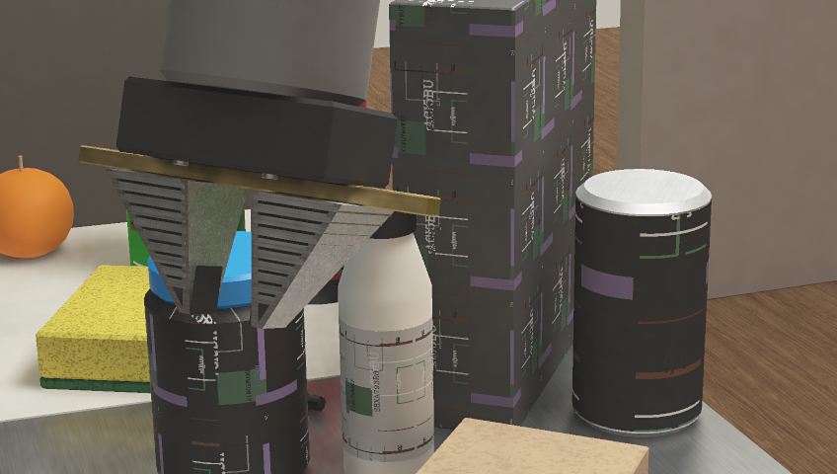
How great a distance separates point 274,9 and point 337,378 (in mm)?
414

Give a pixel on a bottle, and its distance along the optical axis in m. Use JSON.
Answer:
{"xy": [386, 354], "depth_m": 0.738}

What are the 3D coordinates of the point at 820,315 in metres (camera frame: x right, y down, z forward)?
(0.802, 0.156, 3.245)

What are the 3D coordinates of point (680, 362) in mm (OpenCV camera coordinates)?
(128, 62, 798)

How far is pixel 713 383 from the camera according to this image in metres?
2.941

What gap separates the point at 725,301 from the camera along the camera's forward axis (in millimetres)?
3324

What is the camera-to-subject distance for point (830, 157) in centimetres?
332.2

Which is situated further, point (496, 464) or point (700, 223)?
point (700, 223)

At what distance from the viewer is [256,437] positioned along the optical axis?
0.740 m

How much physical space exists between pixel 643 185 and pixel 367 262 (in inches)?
6.05

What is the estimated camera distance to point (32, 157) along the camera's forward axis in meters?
1.350

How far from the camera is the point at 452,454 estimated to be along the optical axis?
0.740 metres

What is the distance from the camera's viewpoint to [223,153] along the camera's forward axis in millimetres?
512

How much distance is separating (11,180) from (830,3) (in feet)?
8.036

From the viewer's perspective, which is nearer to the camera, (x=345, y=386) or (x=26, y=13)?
(x=345, y=386)

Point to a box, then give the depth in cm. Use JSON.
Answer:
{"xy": [496, 186], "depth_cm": 77.2}

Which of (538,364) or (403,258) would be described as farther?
(538,364)

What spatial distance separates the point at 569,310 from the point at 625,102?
234.5 cm

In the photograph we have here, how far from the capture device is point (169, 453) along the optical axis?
0.751 meters
